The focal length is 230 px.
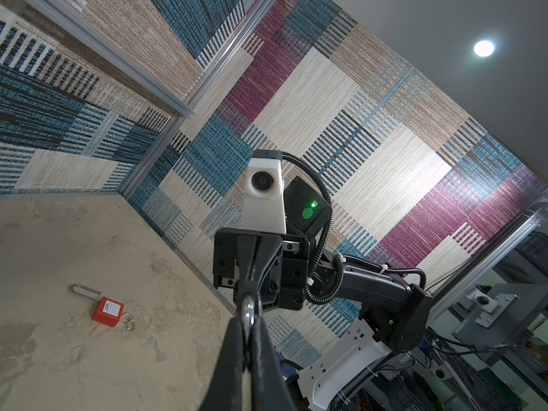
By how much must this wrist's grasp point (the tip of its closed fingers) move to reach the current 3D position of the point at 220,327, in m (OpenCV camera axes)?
(-0.153, 0.293, 0.589)

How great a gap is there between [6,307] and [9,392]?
120 millimetres

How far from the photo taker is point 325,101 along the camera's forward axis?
0.764 m

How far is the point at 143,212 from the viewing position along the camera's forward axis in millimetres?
851

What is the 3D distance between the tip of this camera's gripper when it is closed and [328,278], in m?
0.288

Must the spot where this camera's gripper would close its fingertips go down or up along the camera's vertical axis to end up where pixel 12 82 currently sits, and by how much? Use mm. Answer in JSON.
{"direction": "up", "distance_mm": 253}

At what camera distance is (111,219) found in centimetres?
65.1

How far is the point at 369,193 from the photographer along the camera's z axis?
781mm

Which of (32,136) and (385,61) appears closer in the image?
(32,136)

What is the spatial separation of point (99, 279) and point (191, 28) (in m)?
0.635

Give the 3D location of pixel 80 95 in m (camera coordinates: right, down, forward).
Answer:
(-0.439, -0.233, 0.470)

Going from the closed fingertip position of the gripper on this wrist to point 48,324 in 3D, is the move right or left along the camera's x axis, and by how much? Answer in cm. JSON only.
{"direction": "left", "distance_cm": 36.4}

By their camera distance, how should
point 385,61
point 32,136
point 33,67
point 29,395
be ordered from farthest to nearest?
1. point 385,61
2. point 32,136
3. point 33,67
4. point 29,395

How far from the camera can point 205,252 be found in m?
0.846

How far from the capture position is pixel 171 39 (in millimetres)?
561

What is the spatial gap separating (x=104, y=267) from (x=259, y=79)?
69.9 cm

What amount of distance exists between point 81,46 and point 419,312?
2.578 ft

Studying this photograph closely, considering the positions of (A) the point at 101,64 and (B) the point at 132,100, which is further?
(B) the point at 132,100

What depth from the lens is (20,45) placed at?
331mm

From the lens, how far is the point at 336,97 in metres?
0.760

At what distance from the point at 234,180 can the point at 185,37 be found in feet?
1.376

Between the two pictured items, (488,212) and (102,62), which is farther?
(488,212)

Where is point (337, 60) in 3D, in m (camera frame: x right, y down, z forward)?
(0.199, -0.435, 0.752)

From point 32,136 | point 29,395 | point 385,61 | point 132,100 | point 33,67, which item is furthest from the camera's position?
point 385,61

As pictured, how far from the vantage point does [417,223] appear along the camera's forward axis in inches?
30.84

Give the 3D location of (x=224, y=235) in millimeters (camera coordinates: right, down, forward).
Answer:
(-54, 30, 241)

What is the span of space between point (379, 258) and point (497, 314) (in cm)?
31.3
